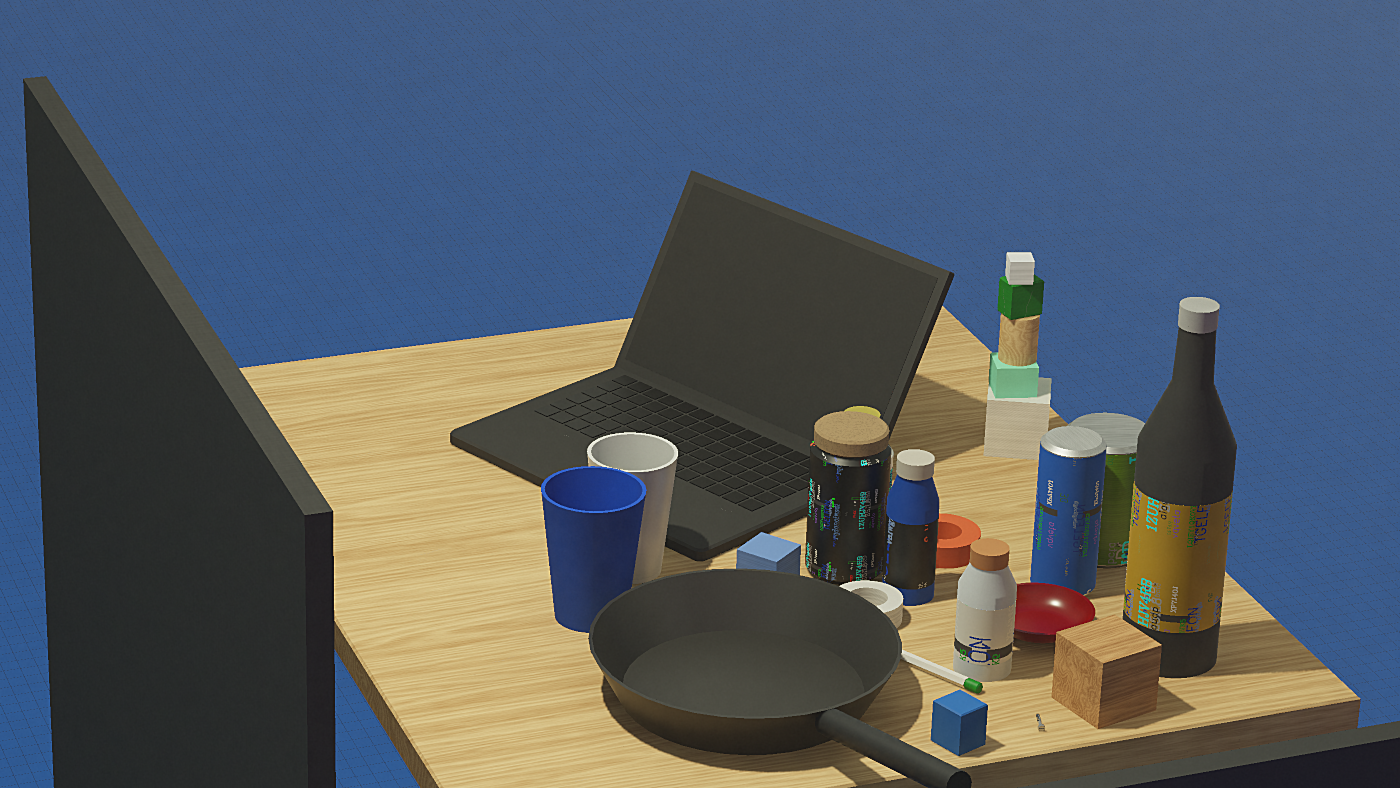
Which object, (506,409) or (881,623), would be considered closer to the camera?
(881,623)

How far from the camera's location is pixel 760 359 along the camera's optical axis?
138.28 inches

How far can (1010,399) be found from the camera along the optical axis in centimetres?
347.1

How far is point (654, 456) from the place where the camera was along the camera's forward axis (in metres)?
3.265

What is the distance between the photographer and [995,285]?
19.051 ft

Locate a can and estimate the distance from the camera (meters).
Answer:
(1068, 508), 3.214 meters

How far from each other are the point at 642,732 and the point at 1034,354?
615 millimetres

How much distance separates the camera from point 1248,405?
5.460m

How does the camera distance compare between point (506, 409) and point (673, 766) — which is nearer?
point (673, 766)

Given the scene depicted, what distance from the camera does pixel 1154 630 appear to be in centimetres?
312.7

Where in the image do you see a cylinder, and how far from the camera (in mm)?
(1018,340), 3456 mm

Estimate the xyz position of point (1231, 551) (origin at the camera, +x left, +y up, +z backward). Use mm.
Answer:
(-667, -198, -5063)

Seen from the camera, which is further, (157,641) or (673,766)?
(157,641)

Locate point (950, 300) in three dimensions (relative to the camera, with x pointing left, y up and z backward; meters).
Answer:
(-0.357, 0.133, -5.753)

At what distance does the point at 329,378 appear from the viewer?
3.596 m

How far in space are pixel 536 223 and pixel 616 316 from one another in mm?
354

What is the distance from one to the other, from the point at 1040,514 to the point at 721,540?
26.6 cm

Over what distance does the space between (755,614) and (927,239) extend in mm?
2817

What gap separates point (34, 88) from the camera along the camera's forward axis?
11.206 feet
